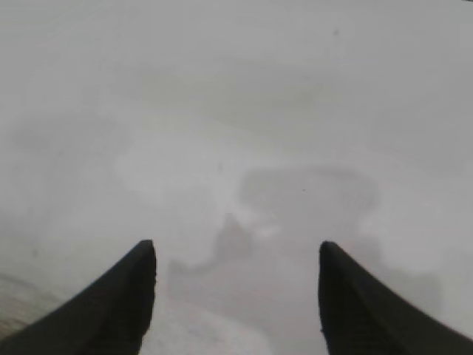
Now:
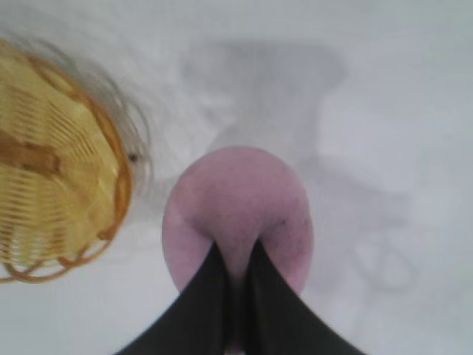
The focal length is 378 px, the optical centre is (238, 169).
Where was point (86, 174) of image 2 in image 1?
out of view
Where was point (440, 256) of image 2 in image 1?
out of view
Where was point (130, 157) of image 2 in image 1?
out of view
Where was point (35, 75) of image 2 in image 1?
out of view
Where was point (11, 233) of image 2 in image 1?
out of view
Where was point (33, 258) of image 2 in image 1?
out of view
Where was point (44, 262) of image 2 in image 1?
out of view
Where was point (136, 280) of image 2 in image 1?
out of view
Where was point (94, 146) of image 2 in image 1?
out of view
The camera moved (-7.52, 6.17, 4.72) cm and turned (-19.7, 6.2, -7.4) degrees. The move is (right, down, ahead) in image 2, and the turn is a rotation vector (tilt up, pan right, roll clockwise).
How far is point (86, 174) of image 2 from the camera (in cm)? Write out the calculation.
Match in image 1: out of view, so can't triangulate
Depth ≈ 21.1 cm
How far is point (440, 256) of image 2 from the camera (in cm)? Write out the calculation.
Match in image 1: out of view, so can't triangulate
Depth ≈ 22.2 cm
